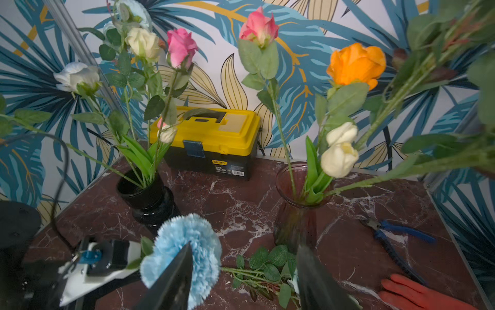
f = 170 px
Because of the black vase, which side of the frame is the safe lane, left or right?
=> right
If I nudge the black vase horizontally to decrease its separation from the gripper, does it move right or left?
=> right
